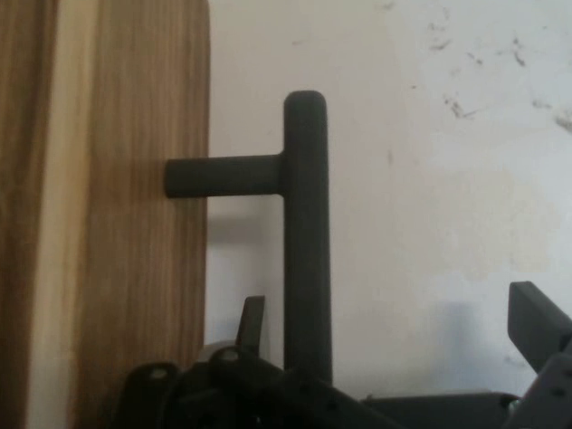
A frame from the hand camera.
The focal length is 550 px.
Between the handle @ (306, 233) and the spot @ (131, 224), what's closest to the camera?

The spot @ (131, 224).

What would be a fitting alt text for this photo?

A robot gripper reaches around a black bar handle on a wooden panel, with a scuffed pale surface behind.

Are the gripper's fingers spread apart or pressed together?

The gripper's fingers are spread apart.

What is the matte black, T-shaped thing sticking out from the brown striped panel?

A bar handle

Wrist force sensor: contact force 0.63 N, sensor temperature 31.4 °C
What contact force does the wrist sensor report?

The wrist sensor reports a contact force of 0.63 N.

